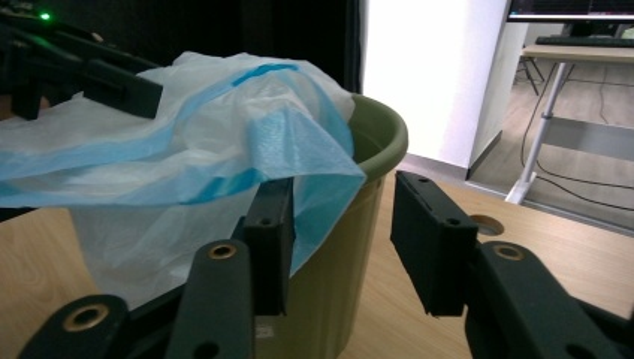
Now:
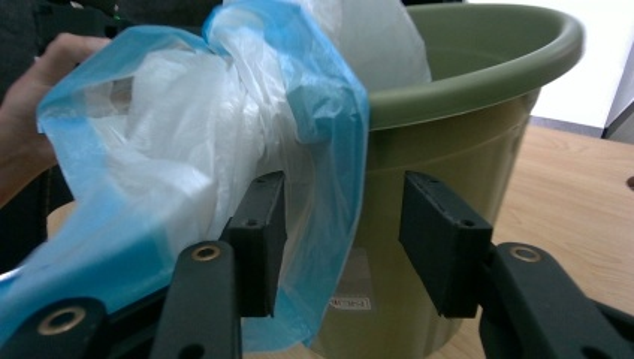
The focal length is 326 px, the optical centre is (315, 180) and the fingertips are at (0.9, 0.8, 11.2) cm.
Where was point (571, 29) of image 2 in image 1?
[403, 132]
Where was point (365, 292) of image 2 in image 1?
[270, 323]
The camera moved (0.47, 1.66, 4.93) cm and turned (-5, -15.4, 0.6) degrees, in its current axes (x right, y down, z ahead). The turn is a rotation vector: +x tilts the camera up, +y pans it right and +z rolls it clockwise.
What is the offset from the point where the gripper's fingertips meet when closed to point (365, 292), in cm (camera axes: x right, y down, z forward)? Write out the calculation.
Match in image 1: (270, 323)
Lens distortion: small
Without the rotation = (270, 323) rotated by (5, 15.4, -0.6) degrees = (360, 290)
Parallax in x = 360 - 365 = -5 px, too small to triangulate
Depth by eye: about 16.6 cm
Right of the camera = (x - centre x) * depth / focal length = (365 - 315) * 16.6 / 326 = 2.5 cm
Down from the camera = (y - centre y) * depth / focal length = (292 - 180) * 16.6 / 326 = 5.7 cm
From the fingertips = (right, down, depth) - fingertips = (2.5, 5.7, 16.6) - (0.9, 0.8, 11.2) = (1.6, 4.9, 5.4) cm
Between the fingers? no
